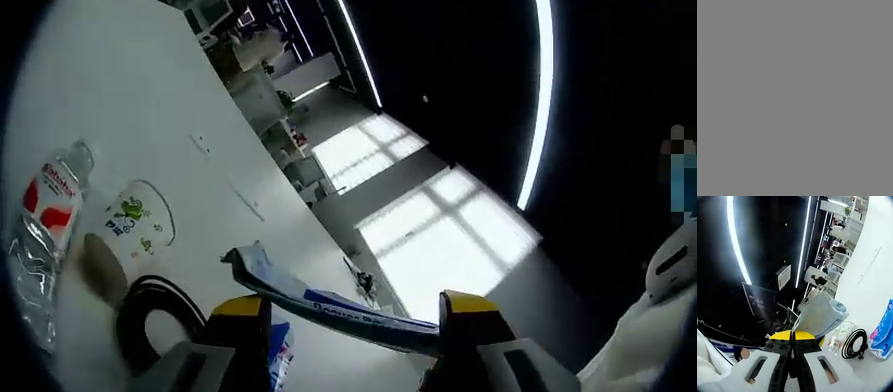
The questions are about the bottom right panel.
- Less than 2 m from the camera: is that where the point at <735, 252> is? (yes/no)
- yes
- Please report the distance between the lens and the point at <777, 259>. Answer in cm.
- Roughly 288.0 cm.
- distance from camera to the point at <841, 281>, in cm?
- It's about 95.7 cm away.
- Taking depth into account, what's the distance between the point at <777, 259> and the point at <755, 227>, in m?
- Estimated: 1.515 m.
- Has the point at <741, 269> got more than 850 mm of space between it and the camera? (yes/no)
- yes
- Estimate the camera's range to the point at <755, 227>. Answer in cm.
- It's roughly 143.3 cm from the lens.
